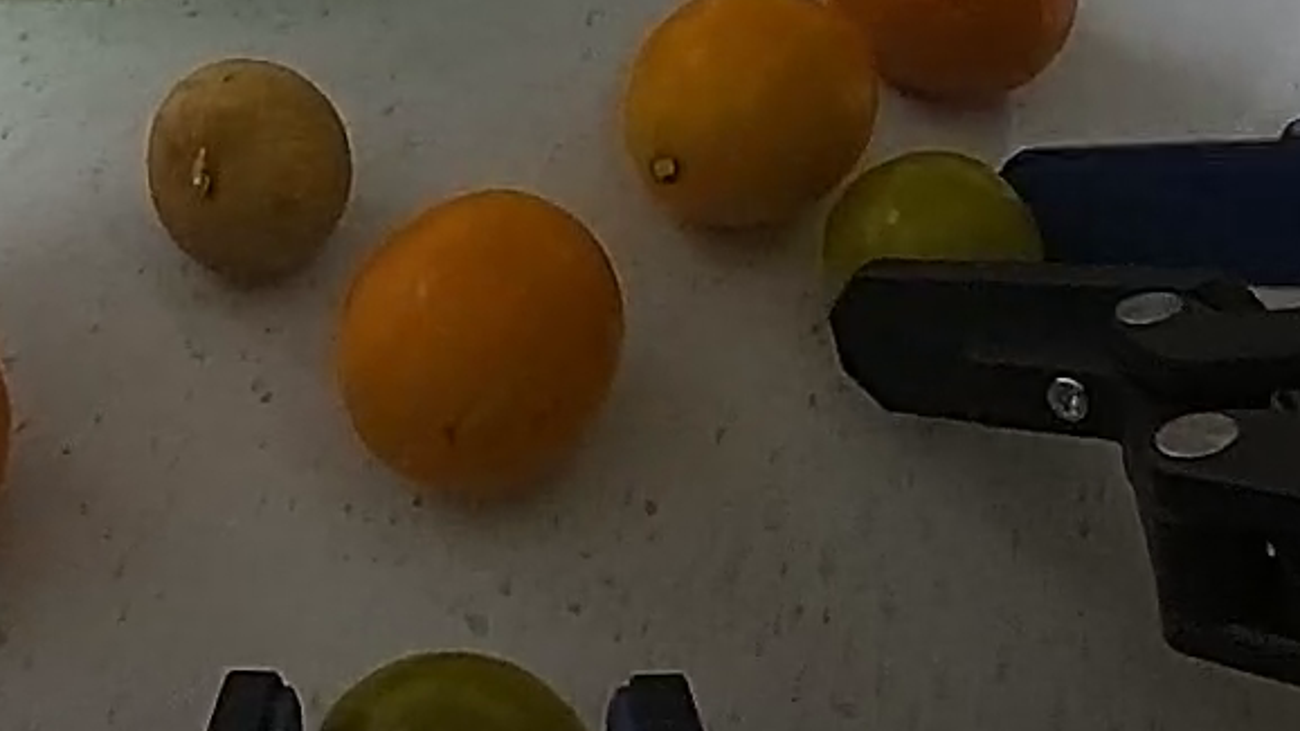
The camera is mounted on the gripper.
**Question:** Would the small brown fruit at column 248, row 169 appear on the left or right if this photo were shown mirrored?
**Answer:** right

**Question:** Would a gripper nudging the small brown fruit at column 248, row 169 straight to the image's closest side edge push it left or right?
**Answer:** left

